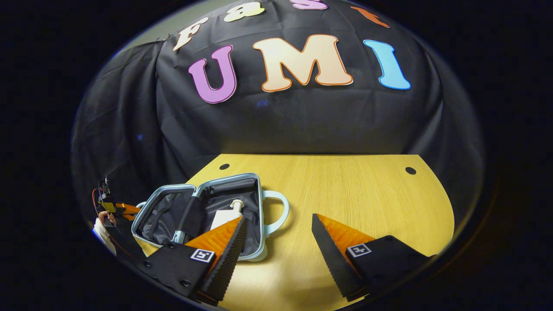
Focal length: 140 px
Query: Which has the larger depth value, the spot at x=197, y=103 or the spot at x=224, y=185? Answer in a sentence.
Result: It's the spot at x=197, y=103.
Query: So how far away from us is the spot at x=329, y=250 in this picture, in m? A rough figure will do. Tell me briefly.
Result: Looks like 0.09 m.
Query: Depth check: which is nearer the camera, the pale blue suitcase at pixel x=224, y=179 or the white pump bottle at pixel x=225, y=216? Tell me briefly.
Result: Closer: the white pump bottle
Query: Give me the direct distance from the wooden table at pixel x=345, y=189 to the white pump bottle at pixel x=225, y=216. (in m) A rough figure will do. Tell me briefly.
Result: 0.39 m or so.
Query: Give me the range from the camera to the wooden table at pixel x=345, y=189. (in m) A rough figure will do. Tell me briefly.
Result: Approximately 0.41 m.
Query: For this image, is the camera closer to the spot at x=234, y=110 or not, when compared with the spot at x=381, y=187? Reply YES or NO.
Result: NO
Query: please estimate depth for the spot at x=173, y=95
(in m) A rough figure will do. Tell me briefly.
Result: 0.54 m.
